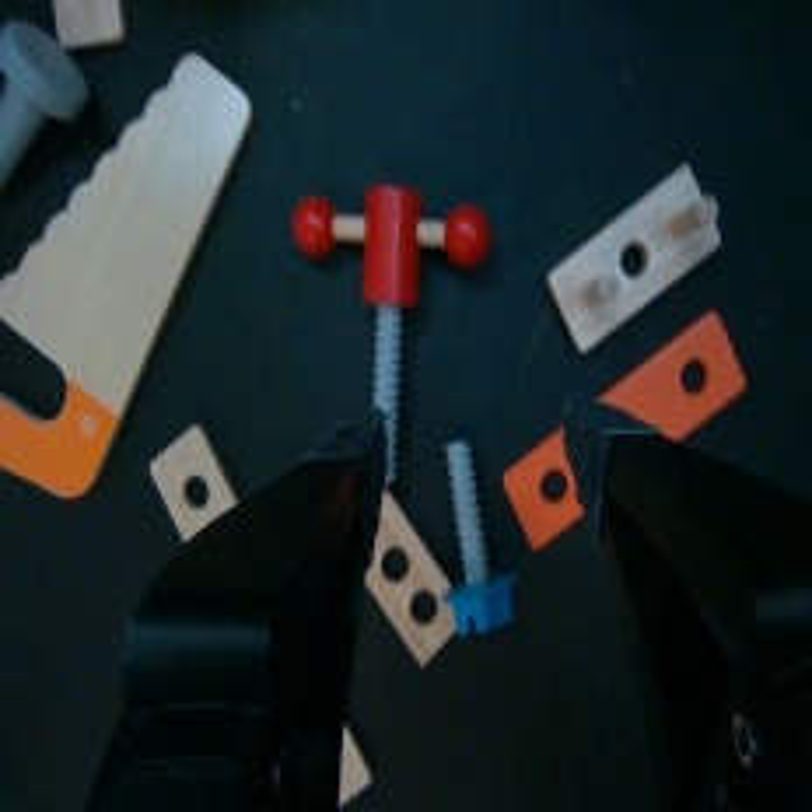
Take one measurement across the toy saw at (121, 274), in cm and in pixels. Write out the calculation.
True size ≈ 6.5 cm
Edges: (38, 239), (174, 297)
Size in pixels = √((174 - 38)² + (297 - 239)²) = 148 px
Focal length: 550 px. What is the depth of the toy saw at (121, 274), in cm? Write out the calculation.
Distance from the camera = focal length × true size / size in pixels = 550 × 6.5 / 148 = 24.2 cm
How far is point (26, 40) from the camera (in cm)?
22.3
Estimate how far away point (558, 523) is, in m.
0.243
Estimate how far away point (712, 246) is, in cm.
23.3
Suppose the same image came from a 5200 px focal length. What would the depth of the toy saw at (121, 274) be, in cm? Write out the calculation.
Distance from the camera = focal length × true size / size in pixels = 5200 × 6.5 / 148 = 228.4 cm
